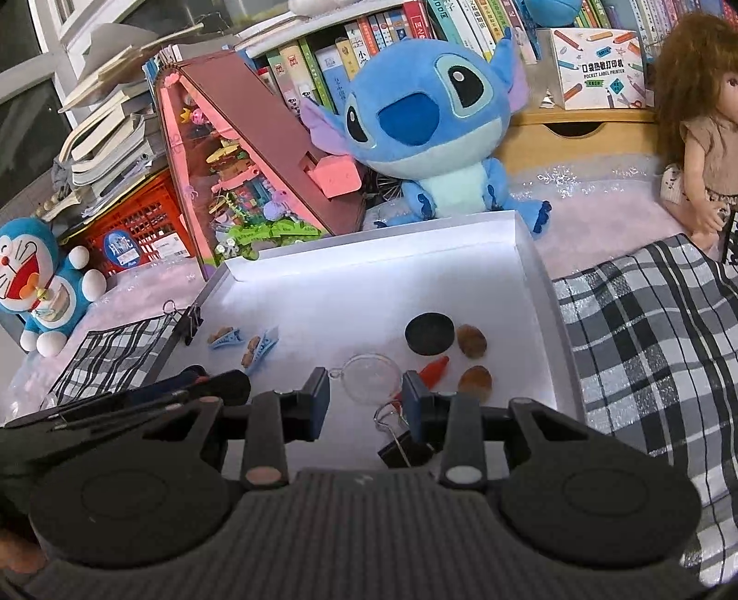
- Treating the picture as a map oriented with south at the top, which is further south: the black disc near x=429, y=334 or the blue plush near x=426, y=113?
- the blue plush
- Reading the photo right to left like a line of Arabic text, do you come to the box near x=595, y=67 after or before the photo's centre?
- before
